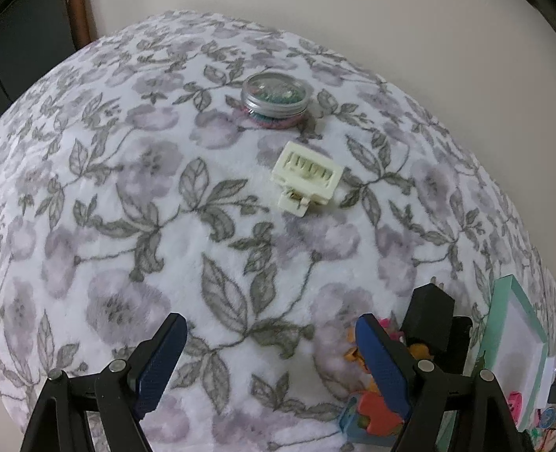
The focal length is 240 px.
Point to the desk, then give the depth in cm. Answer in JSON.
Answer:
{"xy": [114, 217], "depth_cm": 16.5}

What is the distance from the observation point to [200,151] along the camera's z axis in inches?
8.03

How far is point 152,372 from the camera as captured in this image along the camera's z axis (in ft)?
0.21

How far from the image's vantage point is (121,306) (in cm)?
14.0

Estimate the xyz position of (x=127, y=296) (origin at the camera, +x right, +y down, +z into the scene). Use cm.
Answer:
(-10.9, 4.9, 14.4)

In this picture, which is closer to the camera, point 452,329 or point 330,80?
point 452,329

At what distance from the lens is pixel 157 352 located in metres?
0.07

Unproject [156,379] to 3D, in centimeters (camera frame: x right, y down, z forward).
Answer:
(-4.5, 5.5, 6.7)

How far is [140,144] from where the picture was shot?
19.7cm

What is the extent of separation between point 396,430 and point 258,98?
1.009 ft

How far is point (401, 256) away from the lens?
19.7 centimetres

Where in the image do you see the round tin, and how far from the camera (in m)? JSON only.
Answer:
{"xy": [275, 96], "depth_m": 0.212}

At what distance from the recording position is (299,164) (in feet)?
0.62

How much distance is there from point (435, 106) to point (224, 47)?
361 mm

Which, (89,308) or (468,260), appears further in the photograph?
(468,260)

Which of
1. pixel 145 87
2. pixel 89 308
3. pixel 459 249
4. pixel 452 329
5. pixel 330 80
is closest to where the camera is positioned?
pixel 89 308

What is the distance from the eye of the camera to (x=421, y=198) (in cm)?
23.2

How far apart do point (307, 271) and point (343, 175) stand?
0.334ft

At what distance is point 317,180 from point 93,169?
209mm

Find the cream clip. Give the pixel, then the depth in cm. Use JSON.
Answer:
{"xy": [306, 178], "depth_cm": 18.4}
